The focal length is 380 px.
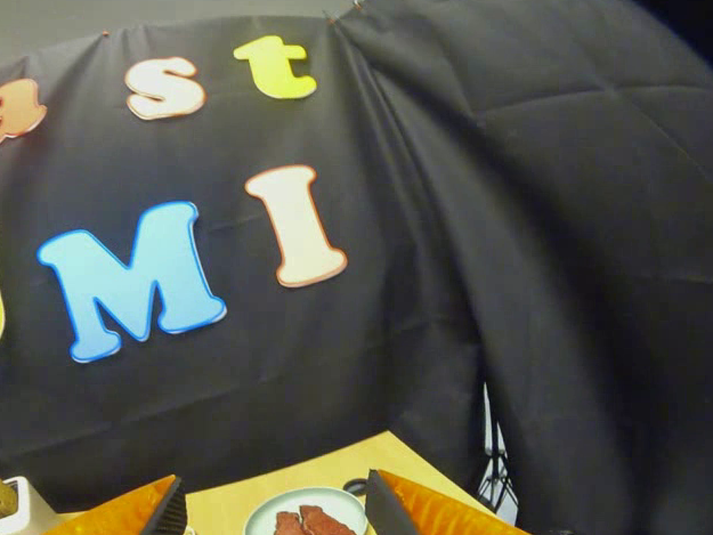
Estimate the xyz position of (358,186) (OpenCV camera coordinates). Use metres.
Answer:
(0.013, -0.223, 0.870)

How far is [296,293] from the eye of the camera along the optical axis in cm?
76.1

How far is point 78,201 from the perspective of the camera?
0.56 meters

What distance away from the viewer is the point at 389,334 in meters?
0.85

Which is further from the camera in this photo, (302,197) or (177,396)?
(302,197)

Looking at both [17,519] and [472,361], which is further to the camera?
[472,361]

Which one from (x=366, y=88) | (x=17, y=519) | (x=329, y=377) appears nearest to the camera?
(x=17, y=519)

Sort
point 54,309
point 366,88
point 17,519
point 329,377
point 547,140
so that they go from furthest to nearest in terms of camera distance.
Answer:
point 366,88
point 329,377
point 547,140
point 54,309
point 17,519

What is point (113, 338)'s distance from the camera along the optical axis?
0.56 meters

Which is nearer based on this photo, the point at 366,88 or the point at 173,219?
the point at 173,219

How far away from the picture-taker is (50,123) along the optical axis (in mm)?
537

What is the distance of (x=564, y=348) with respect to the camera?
0.69 meters

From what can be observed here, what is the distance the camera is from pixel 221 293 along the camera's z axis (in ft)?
2.25

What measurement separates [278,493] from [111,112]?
950 mm

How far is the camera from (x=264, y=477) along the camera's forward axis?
54.9 centimetres

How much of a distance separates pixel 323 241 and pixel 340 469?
0.53 m

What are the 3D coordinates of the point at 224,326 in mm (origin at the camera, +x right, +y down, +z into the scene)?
(-260, 131, 678)

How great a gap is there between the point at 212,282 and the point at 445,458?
822mm

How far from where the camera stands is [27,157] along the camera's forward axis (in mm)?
505

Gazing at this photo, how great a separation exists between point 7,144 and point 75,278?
1.380 ft

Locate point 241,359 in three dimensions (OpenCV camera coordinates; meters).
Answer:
(-0.230, 0.210, 0.685)

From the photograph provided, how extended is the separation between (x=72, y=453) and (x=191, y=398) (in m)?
0.30

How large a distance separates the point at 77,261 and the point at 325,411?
25.39 inches
